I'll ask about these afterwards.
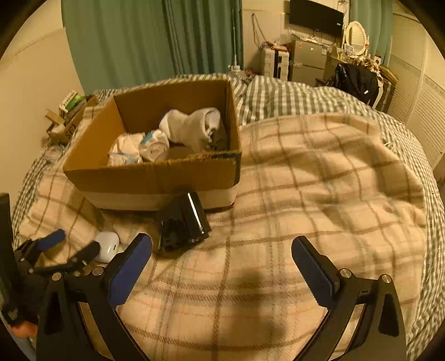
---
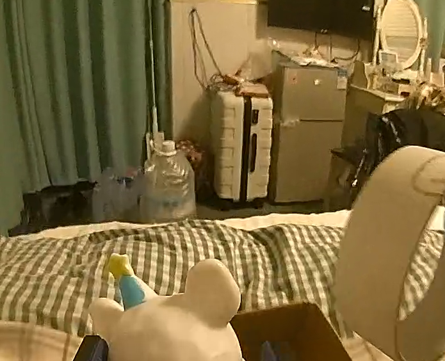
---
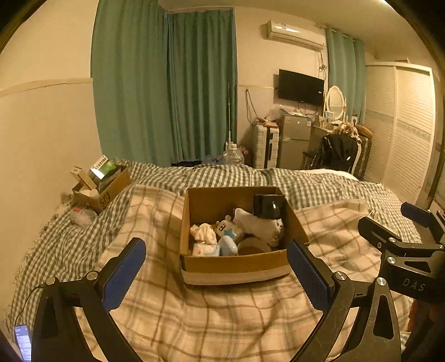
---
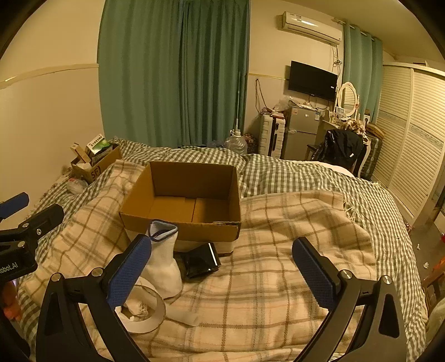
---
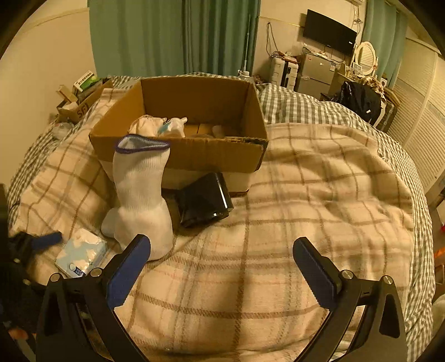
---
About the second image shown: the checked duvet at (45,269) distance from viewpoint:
49.1cm.
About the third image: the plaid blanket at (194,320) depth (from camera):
22.8cm.
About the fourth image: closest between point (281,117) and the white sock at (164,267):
The white sock at (164,267).
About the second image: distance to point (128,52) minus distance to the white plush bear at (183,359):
211.9cm.
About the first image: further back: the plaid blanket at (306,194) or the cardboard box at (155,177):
The plaid blanket.
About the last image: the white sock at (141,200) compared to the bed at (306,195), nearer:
The white sock.
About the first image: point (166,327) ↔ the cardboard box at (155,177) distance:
13.7cm.
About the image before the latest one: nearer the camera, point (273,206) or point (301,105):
Point (273,206).
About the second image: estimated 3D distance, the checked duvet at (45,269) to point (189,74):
195.5cm.
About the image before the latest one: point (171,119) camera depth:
199.9cm.
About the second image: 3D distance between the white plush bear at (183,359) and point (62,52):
233.8cm.
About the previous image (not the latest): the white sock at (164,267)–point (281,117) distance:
197.9cm.
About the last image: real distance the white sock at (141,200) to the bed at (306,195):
21.2cm.
